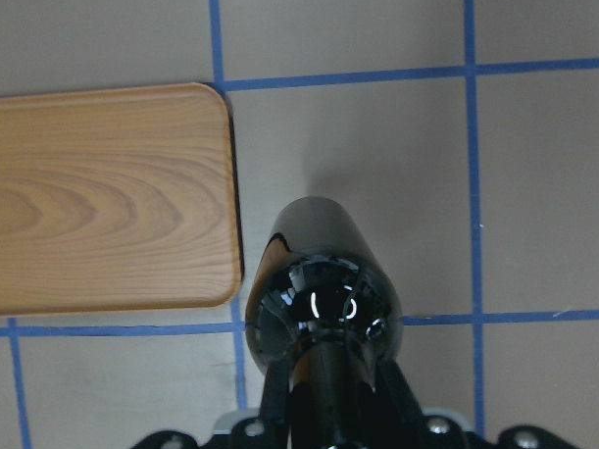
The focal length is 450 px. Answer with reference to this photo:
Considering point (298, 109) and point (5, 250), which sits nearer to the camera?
point (298, 109)

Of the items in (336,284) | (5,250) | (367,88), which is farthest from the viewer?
(5,250)

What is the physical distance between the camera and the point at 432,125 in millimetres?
437

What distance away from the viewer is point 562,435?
458mm

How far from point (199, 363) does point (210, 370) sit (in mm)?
13

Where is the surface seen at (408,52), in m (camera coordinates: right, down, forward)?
(0.104, -0.164, 0.433)

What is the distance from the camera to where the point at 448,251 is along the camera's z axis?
0.447m

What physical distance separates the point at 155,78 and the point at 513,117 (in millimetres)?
350

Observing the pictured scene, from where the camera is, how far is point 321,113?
17.44 inches

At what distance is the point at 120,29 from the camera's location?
0.448 meters

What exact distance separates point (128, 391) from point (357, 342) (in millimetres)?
393

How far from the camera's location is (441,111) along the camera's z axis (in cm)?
43.6

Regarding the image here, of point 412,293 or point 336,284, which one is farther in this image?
point 412,293

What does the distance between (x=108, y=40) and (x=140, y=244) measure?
20.6 cm

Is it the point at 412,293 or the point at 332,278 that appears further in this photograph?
the point at 412,293

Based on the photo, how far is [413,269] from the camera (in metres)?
0.451

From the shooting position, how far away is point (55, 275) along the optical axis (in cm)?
47.2

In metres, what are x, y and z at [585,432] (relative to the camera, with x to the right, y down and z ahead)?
(0.289, 0.210, 0.456)

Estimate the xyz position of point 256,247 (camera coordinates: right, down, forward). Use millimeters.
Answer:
(-44, 23, 458)

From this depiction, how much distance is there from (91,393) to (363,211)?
347 mm

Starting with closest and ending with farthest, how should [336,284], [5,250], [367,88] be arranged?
[336,284]
[367,88]
[5,250]

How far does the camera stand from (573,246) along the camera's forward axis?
0.440 m
